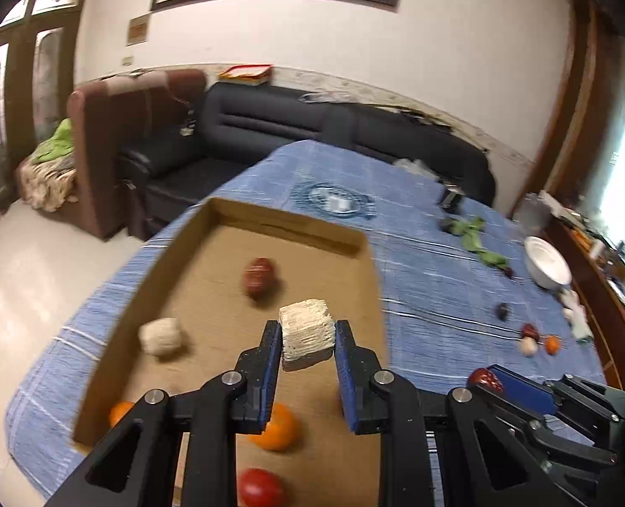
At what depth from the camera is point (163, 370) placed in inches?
6.50

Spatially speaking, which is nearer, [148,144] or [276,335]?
[276,335]

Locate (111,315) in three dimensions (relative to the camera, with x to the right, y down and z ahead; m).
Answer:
(-0.185, 0.056, 0.181)

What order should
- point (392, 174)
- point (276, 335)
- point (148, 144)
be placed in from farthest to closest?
point (148, 144) → point (392, 174) → point (276, 335)

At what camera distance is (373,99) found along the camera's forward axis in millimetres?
1345

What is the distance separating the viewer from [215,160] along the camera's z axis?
135.5cm

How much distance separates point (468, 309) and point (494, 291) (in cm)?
9.9

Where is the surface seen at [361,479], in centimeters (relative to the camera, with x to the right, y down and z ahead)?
(3.7, 16.6, 13.4)

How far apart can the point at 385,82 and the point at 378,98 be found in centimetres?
11.7

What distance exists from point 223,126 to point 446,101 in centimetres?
135.6

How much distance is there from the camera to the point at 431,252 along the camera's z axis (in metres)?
0.39

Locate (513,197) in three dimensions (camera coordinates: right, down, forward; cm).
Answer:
(142.0, -40.6, 138.9)

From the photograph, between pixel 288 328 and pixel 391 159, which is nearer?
pixel 288 328

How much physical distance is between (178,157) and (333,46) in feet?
3.70

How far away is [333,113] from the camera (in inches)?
48.92

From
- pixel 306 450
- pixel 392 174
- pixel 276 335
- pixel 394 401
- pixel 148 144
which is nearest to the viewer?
pixel 394 401

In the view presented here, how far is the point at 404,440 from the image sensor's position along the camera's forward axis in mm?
50

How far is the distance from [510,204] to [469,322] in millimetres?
1714

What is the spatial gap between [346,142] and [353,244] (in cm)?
112.3

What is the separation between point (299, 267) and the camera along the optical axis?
0.29 m

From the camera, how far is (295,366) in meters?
0.12

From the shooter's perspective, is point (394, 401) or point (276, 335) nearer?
point (394, 401)

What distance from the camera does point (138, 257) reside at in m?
0.25
